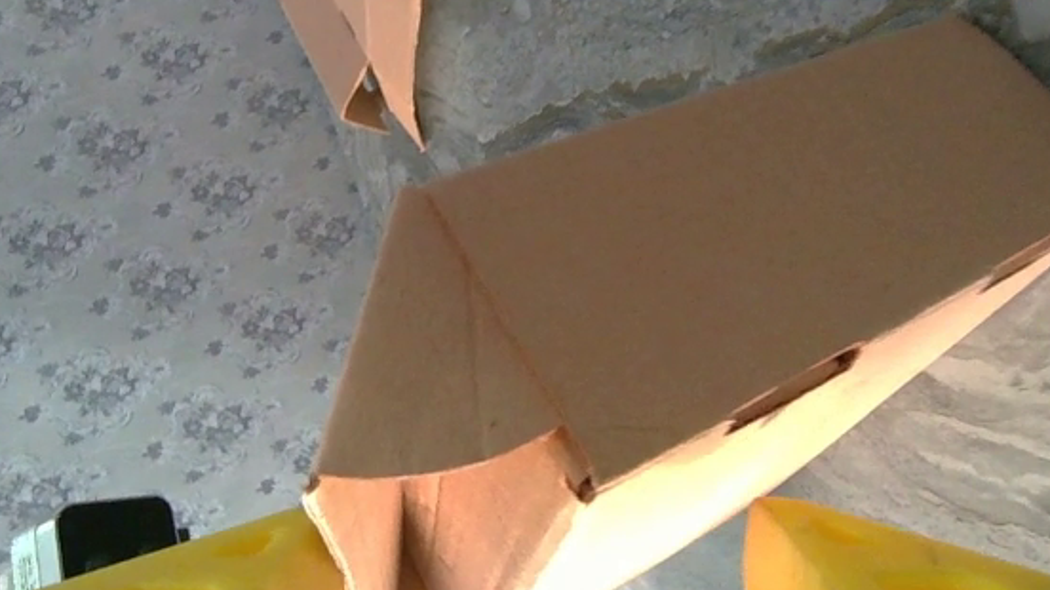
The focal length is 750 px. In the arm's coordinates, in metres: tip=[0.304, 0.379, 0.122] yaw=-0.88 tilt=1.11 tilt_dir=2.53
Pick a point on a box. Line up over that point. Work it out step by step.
Box: pixel (725, 257)
Going straight down, the gripper lands at: (545, 539)
Offset right in the image ≈ -0.007 m (measured parallel to the ground, though from here the point appears right of the landing spot)
Offset up in the image ≈ 0.029 m
Image right, in the arm's axes = (cos(yaw), sin(yaw)) = (cos(-0.88), sin(-0.88)) = (0.637, -0.771)
Image up, in the arm's axes = (-sin(yaw), cos(yaw)) = (0.771, 0.637)
Move = offset right * image right + offset up * image up = -0.007 * (0.637, -0.771) + 0.029 * (0.771, 0.637) = (0.018, 0.024) m
Target = tip + move = (0.304, 0.379) + (0.018, 0.024) = (0.322, 0.403) m
Length of the move = sqrt(0.018^2 + 0.024^2) = 0.030 m
Lined up to begin with (within 0.02 m)? 0.030 >= 0.02, so no
